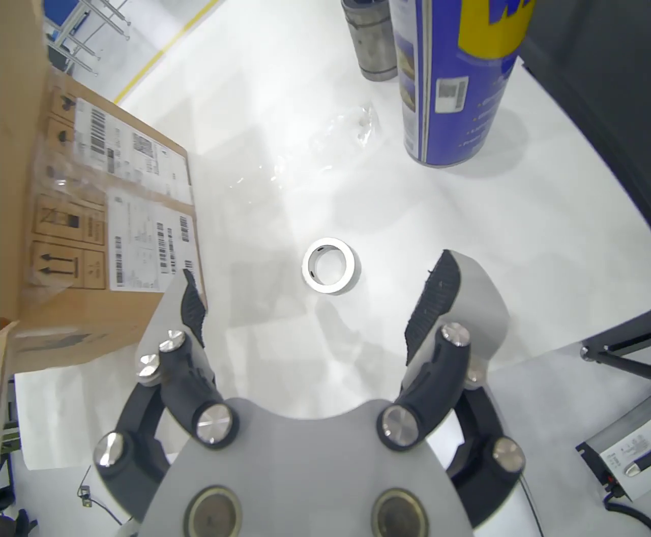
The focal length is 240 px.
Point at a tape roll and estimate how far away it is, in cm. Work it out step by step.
Position in the image: (319, 246)
Edge pixels: (301, 265), (360, 265)
Span in pixels = 360 - 301 = 59 px
Actual span ~ 5.2 cm
Distance from the camera = focal length * actual span / span in pixels = 240 * 5.2 / 59 = 21.2 cm
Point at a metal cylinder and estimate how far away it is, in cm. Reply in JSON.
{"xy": [369, 17], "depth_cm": 17.3}
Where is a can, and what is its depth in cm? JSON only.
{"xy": [457, 49], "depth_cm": 9.7}
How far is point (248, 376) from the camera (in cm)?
23.6
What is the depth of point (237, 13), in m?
0.345
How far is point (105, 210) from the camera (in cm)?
20.6
